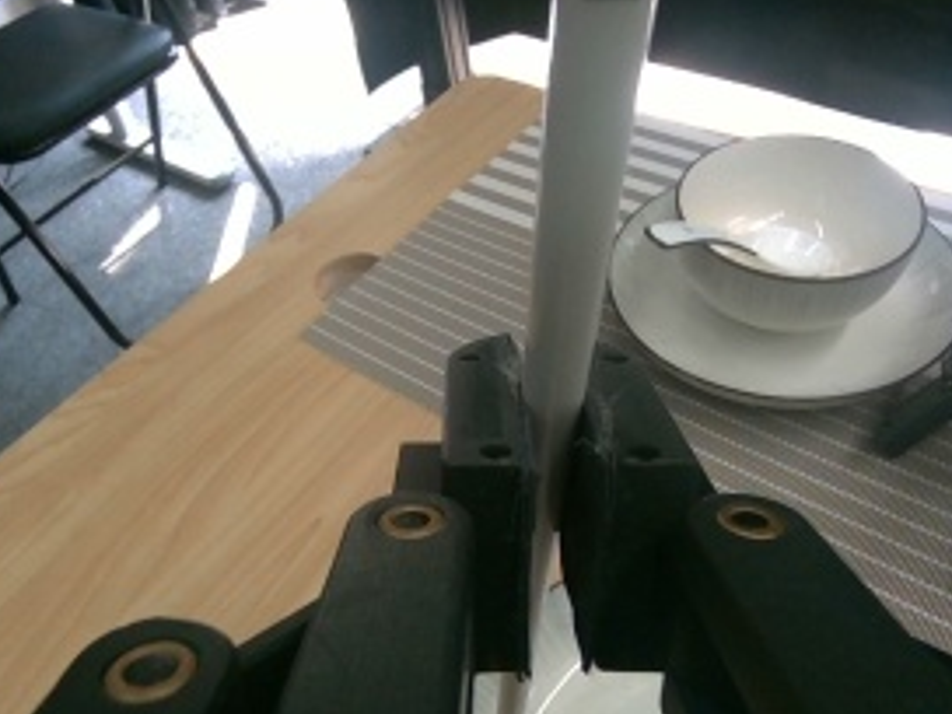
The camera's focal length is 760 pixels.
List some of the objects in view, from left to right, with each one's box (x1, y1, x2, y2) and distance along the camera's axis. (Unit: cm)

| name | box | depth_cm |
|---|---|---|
| white spoon | [644, 220, 766, 262] | 34.4 |
| white bowl | [668, 136, 928, 332] | 39.6 |

